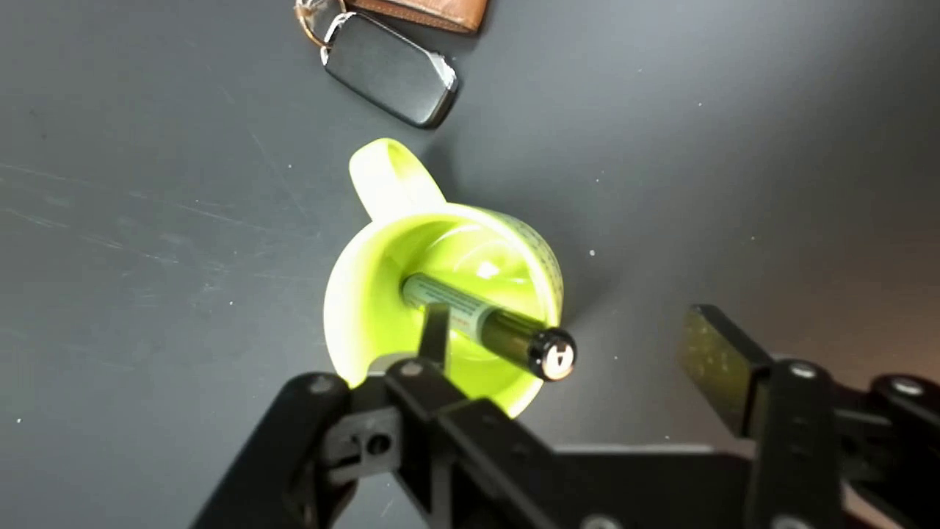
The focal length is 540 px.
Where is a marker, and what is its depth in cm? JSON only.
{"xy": [518, 341], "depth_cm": 18.4}
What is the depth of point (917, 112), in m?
0.24
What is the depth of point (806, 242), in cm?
25.4
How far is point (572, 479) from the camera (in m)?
0.08
